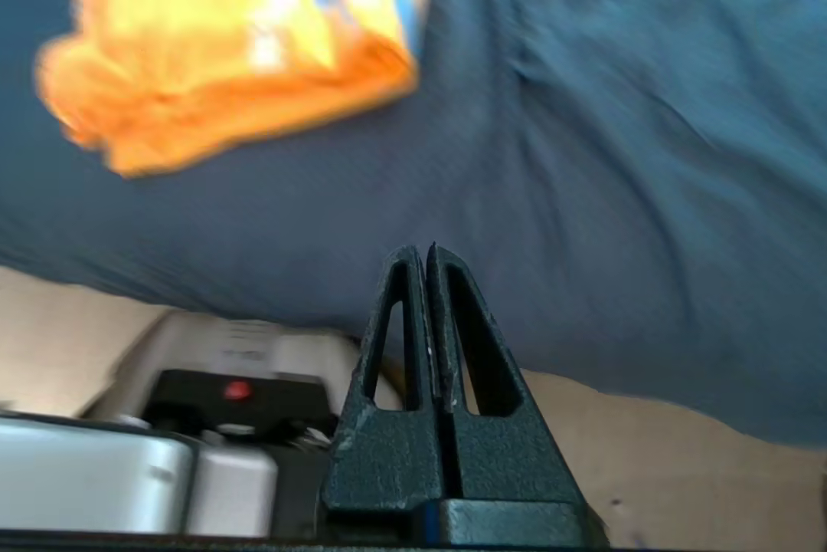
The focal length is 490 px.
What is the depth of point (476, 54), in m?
0.354
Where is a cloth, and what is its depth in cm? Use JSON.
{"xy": [620, 146], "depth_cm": 32.4}
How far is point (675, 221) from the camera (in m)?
0.310
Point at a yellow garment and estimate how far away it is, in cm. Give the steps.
Location: (181, 77)
Endpoints: (37, 87), (413, 87)
Span in the image = 413 - 37 = 376 px
True span: about 29.3 cm
Distance = focal length * true span / span in the image = 490 * 29.3 / 376 = 38.2 cm
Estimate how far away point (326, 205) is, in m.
0.357
